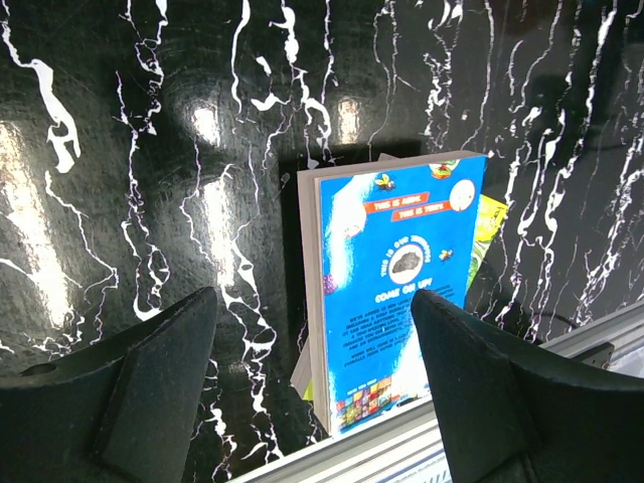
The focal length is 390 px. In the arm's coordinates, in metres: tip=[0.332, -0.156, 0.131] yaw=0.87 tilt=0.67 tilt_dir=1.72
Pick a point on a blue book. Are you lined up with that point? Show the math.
Blue book: at (387, 225)
Spot straight below the gripper: (231, 211)
Gap right in the image ≈ 0.088 m
Gap up in the image ≈ -0.008 m
Image right, in the arm's axes = (cos(yaw), sin(yaw)) = (cos(0.87), sin(0.87)) = (0.645, 0.764)
Image up, in the arm's axes = (-sin(yaw), cos(yaw)) = (-0.764, 0.645)
Move = gap right · image right + gap up · image up = 0.088 · (0.645, 0.764) + (-0.008) · (-0.764, 0.645) = (0.063, 0.062) m
Goal = tip + move = (0.332, -0.156) + (0.063, 0.062) = (0.395, -0.094) m
Length of the move = √(0.063² + 0.062²) = 0.088 m
Lined up (within 0.02 m)? 0.088 ≥ 0.02, so no
